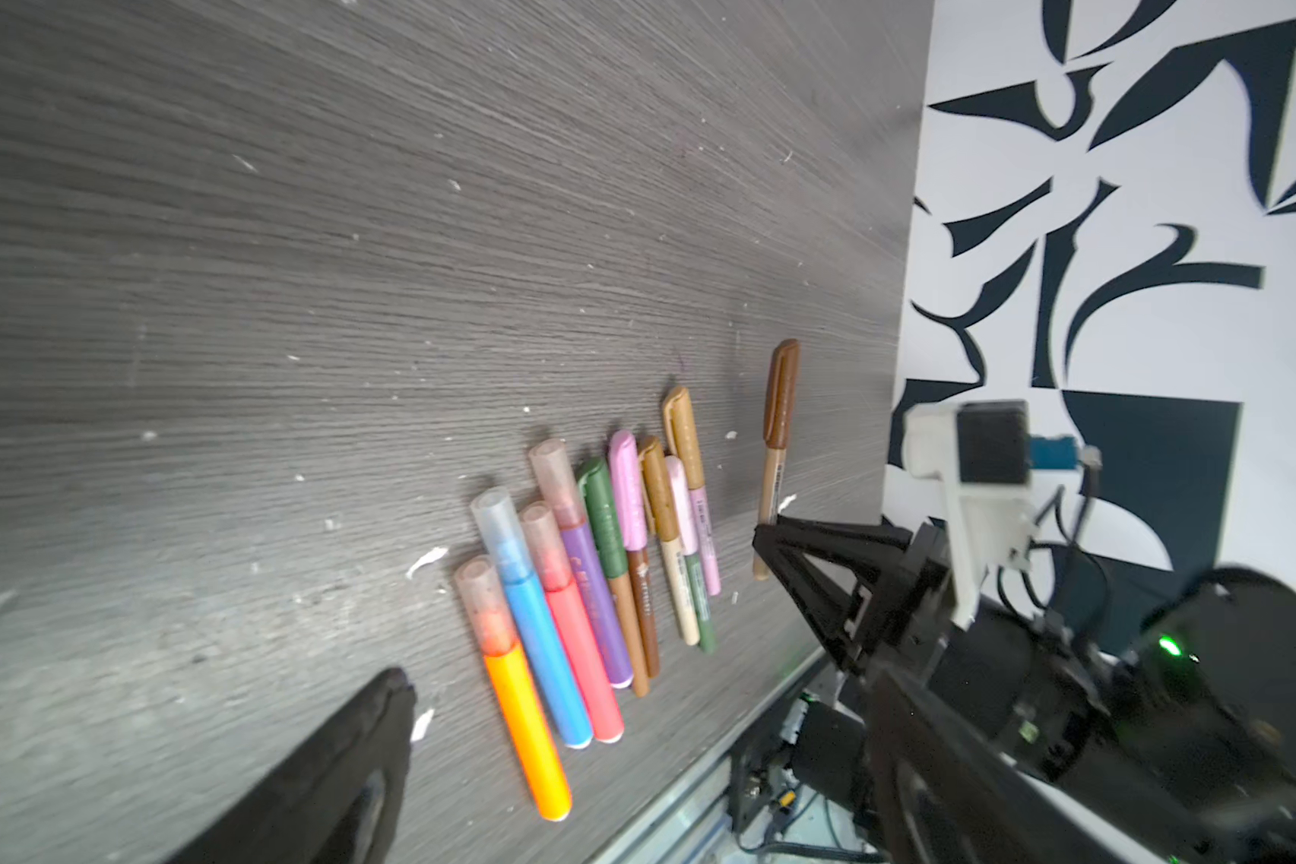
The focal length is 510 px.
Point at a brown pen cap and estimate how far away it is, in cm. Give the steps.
Location: (654, 469)
Endpoints: (647, 437), (669, 540)
Span in pixels = √((669 - 647)² + (540 - 437)²) = 105 px
Physical span ≈ 6.0 cm
Depth = focal length · physical span / span in pixels = 510 · 6.0 / 105 = 29.1 cm
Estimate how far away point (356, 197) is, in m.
0.159
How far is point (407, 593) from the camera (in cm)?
18.5
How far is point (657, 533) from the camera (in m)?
0.287
